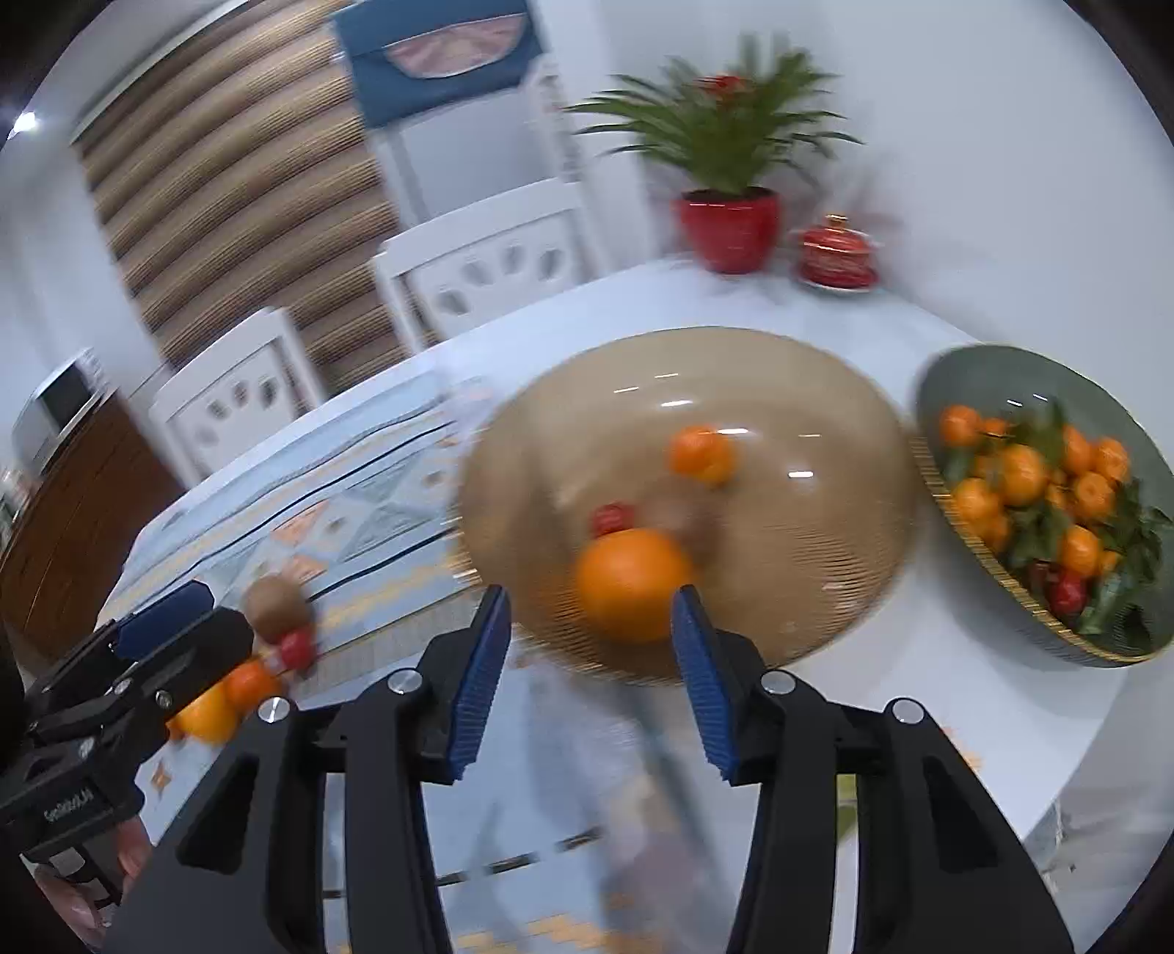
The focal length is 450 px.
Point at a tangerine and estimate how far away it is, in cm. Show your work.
Location: (701, 456)
Endpoints: (671, 442), (735, 467)
Size in the image = √((735 − 671)² + (467 − 442)²) = 69 px
True size ≈ 4.7 cm
Depth = focal length × true size / size in the image = 450 × 4.7 / 69 = 30.7 cm
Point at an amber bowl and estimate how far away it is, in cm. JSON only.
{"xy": [808, 382], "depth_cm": 28.6}
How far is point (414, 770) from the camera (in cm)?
5.9
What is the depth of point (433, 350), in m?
0.610
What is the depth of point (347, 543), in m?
0.340
